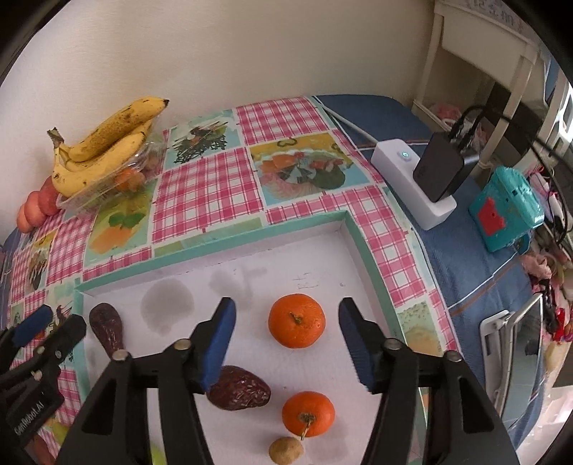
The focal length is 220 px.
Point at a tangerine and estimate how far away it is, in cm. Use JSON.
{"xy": [297, 322], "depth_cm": 13.5}
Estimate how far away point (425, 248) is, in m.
0.189
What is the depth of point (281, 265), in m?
0.186
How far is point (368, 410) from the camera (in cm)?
13.0
